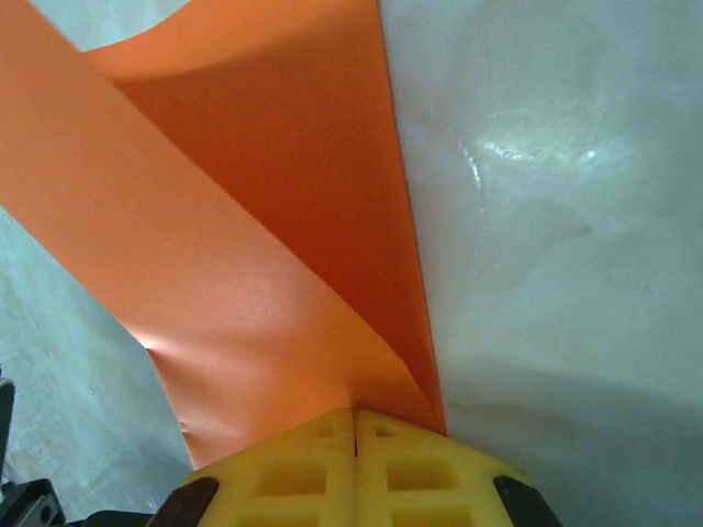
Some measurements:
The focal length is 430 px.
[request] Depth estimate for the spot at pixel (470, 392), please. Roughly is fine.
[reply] approximately 7cm
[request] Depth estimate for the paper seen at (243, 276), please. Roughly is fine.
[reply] approximately 10cm
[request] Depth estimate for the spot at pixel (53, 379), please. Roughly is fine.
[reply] approximately 23cm
